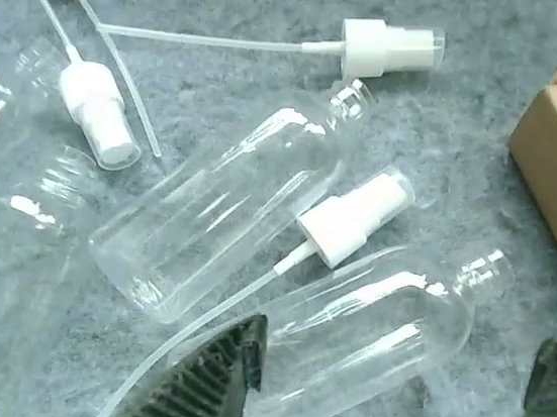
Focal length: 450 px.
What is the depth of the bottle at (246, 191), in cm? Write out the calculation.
Actual size ~ 12.9 cm
Opposite edges: (118, 288), (369, 99)
Size in pixels = sqrt((369 - 118)**2 + (288 - 99)**2) = 314 px
Distance from the camera = focal length * actual size / size in pixels = 450 * 12.9 / 314 = 18.5 cm
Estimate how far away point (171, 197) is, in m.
0.191
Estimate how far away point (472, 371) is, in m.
0.163
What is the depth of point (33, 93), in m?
0.189
